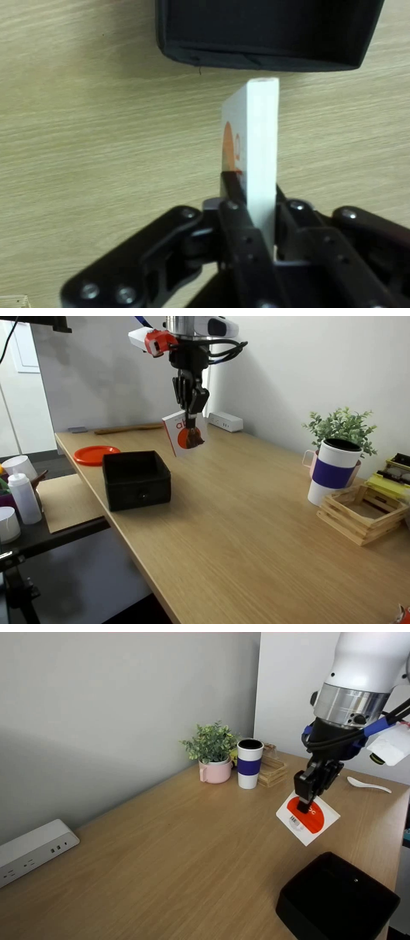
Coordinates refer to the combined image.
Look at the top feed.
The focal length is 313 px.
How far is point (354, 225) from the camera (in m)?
0.114
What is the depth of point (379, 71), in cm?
32.3
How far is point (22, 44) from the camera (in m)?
0.280
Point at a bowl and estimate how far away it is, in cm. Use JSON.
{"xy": [264, 30], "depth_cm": 29.2}
